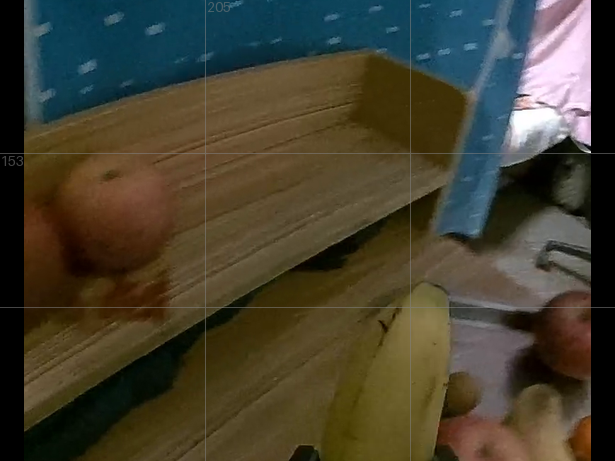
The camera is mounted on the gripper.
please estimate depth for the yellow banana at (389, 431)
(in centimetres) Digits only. 13.1
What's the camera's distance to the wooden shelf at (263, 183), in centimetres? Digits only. 37.0
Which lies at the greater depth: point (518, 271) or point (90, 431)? point (518, 271)
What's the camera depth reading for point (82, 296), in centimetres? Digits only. 26.3
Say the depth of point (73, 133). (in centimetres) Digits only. 27.9
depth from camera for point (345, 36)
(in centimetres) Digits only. 43.5
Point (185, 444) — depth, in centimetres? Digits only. 27.3
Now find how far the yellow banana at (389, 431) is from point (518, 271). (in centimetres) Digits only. 170.1
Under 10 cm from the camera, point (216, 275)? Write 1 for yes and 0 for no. 0
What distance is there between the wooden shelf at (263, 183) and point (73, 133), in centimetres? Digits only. 13.9
